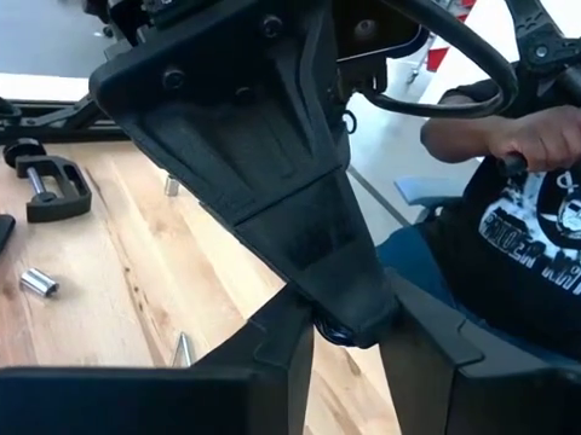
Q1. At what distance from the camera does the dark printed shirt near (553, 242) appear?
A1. 66.3 centimetres

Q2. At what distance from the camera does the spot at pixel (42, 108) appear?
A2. 52.9 centimetres

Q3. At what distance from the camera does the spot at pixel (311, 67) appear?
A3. 8.8 centimetres

